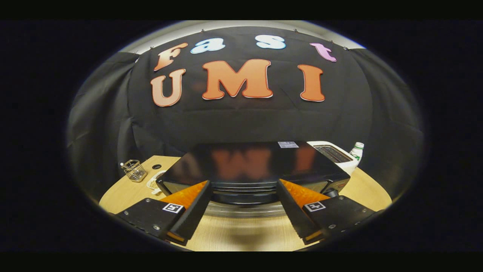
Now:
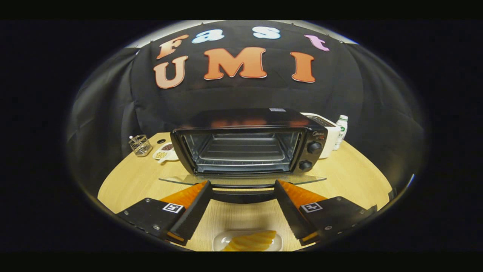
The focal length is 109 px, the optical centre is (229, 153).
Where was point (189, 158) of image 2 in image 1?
hidden
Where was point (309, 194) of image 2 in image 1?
on the gripper
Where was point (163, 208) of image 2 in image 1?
on the gripper
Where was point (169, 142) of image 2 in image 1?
[164, 170]
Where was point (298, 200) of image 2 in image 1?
on the gripper
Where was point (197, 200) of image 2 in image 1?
on the gripper
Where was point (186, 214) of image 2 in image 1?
on the gripper
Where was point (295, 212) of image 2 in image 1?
on the gripper
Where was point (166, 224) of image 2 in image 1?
on the gripper
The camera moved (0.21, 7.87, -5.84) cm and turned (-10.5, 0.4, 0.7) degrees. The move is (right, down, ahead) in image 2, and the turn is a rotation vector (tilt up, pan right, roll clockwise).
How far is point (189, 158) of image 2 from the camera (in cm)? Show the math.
Match in image 1: hidden, so can't triangulate
Estimated depth: about 32.8 cm
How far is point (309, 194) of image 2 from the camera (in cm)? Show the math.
Match in image 1: it moves with the camera, so can't triangulate
Estimated depth: about 8.8 cm
